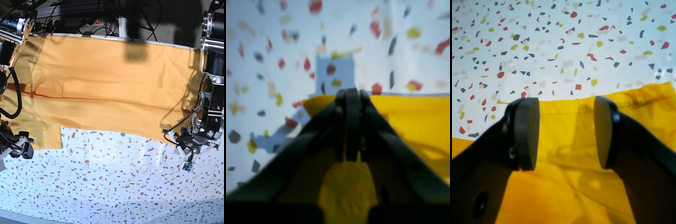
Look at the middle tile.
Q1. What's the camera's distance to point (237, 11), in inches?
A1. approx. 7.4 in

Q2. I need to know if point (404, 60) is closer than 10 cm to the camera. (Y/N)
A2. N

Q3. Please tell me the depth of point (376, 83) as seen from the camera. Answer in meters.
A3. approx. 0.151 m

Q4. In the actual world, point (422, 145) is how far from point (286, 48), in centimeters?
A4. approx. 15.7 cm

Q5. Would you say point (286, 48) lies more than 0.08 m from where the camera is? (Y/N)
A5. Y

